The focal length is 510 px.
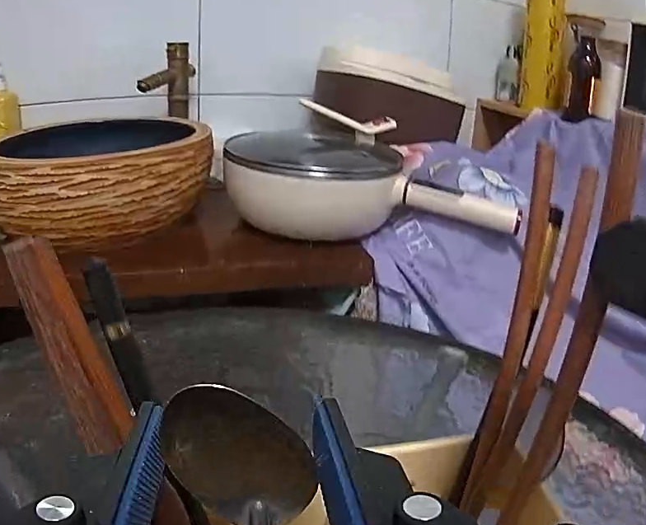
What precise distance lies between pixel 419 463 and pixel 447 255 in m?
0.594

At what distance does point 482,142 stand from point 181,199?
0.847 meters

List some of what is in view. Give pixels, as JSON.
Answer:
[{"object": "round glass table", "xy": [615, 520]}, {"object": "metal spoon", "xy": [240, 454]}]

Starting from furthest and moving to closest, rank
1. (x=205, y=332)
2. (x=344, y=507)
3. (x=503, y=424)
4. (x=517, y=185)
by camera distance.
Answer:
(x=517, y=185) > (x=205, y=332) > (x=503, y=424) > (x=344, y=507)

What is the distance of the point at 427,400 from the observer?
0.448 meters

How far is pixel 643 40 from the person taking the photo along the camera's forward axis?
802 millimetres

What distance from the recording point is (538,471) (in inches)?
5.71

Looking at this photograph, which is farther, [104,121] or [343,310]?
[104,121]

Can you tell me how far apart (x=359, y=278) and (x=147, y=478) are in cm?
65.0

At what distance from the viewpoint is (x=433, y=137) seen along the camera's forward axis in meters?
0.941

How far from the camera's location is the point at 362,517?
77 millimetres

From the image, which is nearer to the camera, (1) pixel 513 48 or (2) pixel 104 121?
(2) pixel 104 121

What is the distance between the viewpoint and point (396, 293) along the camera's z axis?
733 millimetres

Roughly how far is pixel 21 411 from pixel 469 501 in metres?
0.370

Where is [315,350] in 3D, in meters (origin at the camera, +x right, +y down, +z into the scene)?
(-0.006, 0.089, 0.507)

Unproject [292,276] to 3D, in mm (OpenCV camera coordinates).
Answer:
(-41, 19, 699)

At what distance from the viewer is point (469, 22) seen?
44.38 inches

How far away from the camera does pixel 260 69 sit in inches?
40.07
